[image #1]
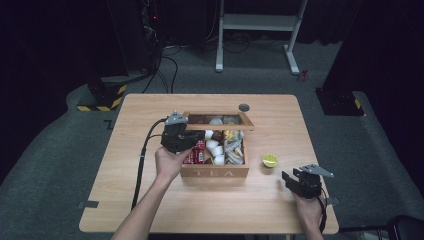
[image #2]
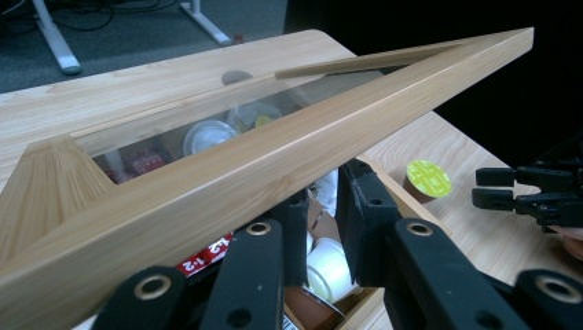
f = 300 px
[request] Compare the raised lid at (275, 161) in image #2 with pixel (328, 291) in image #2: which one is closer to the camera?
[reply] the raised lid at (275, 161) in image #2
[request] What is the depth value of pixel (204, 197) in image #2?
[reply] 6.6 centimeters
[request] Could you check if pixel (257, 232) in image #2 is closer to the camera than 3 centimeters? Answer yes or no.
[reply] no
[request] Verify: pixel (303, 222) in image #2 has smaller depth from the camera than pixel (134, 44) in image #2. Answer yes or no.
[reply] yes
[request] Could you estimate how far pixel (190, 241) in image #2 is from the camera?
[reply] 6.7 centimeters
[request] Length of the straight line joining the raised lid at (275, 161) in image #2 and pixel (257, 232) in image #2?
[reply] 1.8 centimeters
